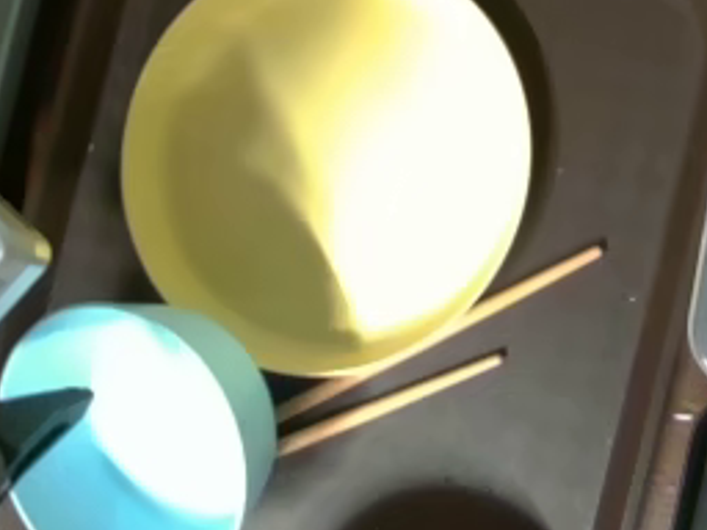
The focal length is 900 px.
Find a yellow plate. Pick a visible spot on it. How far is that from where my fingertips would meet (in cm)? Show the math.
Where the fingertips would meet: pixel (412, 512), depth ~ 9.5 cm
Yellow plate: pixel (327, 144), depth ~ 40.0 cm
Ahead = object depth - fingertip depth = 40.0 - 9.5 = 30.5 cm
Right of the fingertips ~ -3.9 cm
Down from the fingertips ~ -5.2 cm
Straight-line distance = sqrt(ahead**2 + right**2 + down**2) = sqrt(30.5**2 + (-3.9)**2 + (-5.2)**2) = 31.2 cm
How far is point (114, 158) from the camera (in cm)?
43.1
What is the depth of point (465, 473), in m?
0.373
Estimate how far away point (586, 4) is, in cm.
37.9
